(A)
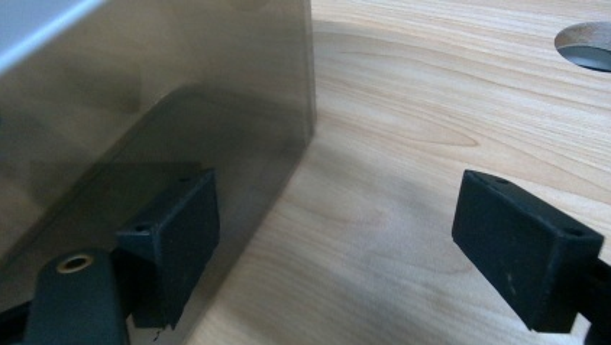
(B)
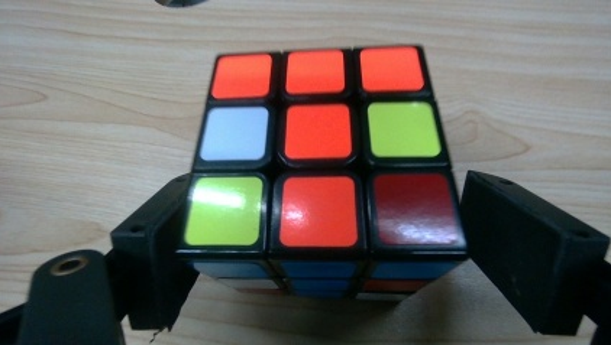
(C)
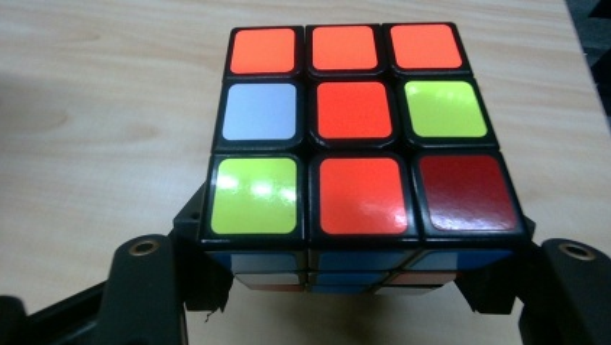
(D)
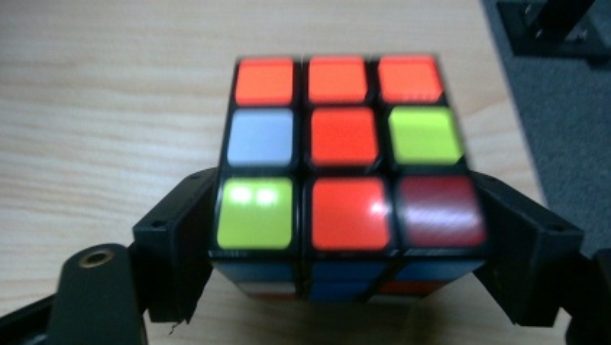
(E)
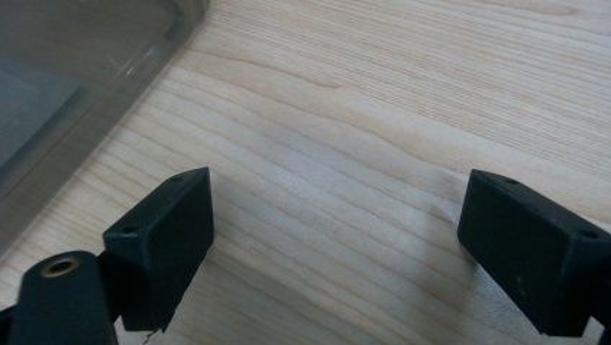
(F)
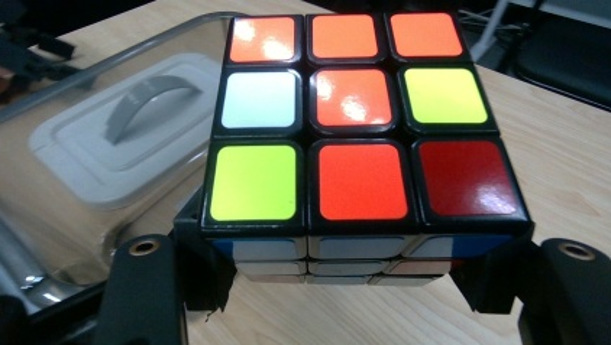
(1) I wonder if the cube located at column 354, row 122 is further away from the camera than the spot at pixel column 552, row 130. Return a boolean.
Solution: false
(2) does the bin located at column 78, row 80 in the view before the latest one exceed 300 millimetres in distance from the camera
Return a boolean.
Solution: false
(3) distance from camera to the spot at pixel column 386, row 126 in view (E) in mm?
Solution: 121
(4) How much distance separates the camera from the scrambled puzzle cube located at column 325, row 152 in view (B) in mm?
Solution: 60
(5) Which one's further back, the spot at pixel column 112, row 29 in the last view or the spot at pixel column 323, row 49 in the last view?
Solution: spot at pixel column 112, row 29 in the last view
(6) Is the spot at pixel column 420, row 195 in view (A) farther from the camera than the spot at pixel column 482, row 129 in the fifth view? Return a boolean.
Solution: true
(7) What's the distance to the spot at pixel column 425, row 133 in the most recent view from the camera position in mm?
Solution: 70
